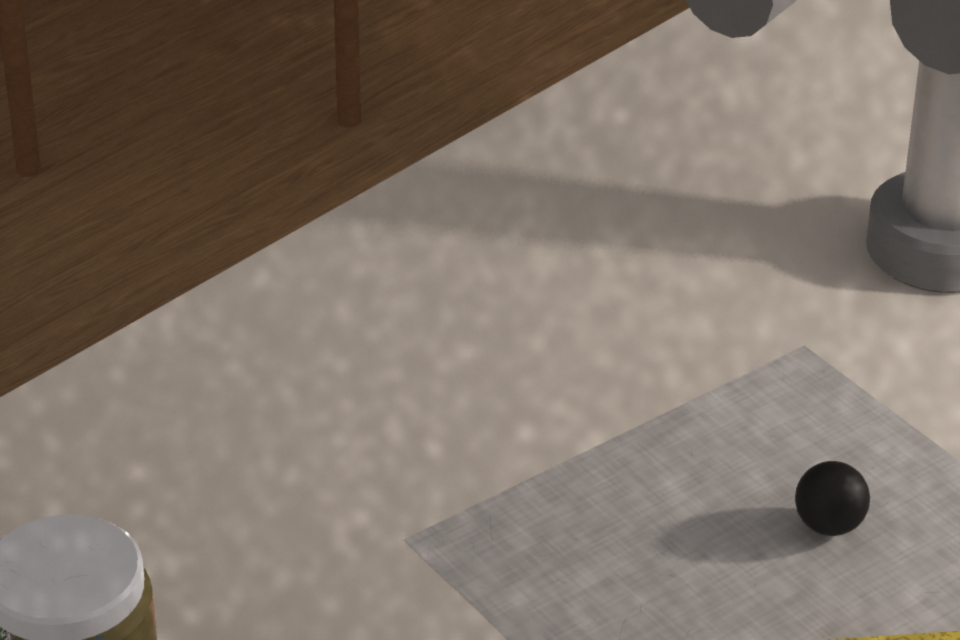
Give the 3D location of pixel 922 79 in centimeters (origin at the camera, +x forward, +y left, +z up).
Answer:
(155.5, -25.7, 13.9)

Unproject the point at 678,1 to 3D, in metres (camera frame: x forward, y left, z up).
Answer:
(3.396, -0.251, 0.403)

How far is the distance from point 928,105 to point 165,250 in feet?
5.04

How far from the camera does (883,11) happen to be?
1865 mm

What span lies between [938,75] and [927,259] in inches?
4.57

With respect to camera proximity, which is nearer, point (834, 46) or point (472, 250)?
point (472, 250)

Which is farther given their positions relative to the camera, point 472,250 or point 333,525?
point 472,250

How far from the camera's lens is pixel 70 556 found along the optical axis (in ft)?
3.99

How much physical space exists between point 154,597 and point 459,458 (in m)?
0.19

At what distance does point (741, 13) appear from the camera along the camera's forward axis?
5.424 ft

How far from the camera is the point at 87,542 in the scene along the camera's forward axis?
1.22 meters

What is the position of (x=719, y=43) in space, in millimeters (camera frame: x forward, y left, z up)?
(1830, -163, 189)

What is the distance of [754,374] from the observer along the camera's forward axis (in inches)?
60.78

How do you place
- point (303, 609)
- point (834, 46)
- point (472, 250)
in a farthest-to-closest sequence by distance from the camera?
point (834, 46)
point (472, 250)
point (303, 609)

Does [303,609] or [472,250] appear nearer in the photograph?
[303,609]

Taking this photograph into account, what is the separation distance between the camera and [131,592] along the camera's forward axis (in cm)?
120.1

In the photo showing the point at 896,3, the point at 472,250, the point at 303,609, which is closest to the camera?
the point at 303,609

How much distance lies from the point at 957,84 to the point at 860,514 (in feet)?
0.91

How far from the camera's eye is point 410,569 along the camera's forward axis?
1412 millimetres

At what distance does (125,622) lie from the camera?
3.957ft

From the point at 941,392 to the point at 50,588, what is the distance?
570mm

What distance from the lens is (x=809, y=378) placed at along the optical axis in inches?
60.68

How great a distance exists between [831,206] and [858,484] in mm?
307
